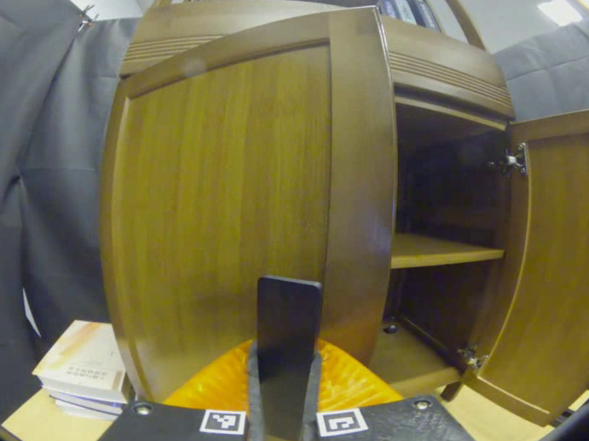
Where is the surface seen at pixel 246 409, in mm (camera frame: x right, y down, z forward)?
(-16, 80, 77)

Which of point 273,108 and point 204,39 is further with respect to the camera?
point 204,39

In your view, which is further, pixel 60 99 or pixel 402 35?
pixel 60 99

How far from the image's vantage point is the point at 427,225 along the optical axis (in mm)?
591

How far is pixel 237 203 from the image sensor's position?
0.17 meters

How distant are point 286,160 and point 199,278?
4.46 inches

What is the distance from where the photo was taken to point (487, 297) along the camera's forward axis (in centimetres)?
36.9

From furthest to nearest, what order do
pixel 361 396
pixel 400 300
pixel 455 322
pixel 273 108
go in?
pixel 400 300, pixel 455 322, pixel 273 108, pixel 361 396

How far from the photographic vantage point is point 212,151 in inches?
7.06

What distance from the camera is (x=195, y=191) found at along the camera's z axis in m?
0.18

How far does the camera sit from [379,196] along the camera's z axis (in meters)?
0.14

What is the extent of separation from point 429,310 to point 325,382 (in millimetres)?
581

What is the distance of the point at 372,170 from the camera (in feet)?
0.47

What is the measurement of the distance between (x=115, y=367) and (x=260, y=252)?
44.9cm

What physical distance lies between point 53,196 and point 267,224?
2.822ft

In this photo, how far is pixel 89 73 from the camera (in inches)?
24.17

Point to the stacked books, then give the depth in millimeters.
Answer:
(83, 369), 308 millimeters

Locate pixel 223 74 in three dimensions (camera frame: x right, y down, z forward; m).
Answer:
(-0.052, -0.125, 0.173)
